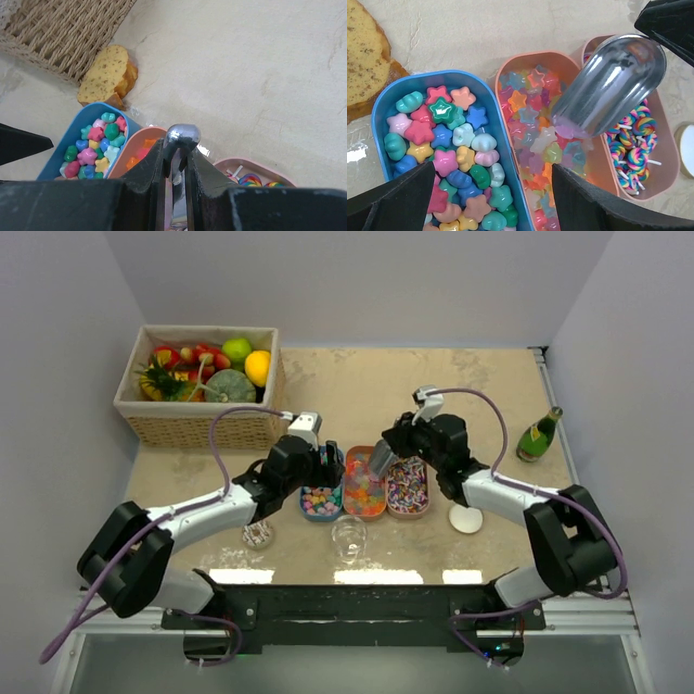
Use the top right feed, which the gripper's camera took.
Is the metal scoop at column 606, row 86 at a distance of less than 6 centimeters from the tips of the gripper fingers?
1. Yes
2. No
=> 2
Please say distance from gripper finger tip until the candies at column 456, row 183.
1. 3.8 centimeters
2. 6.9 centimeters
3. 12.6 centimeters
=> 2
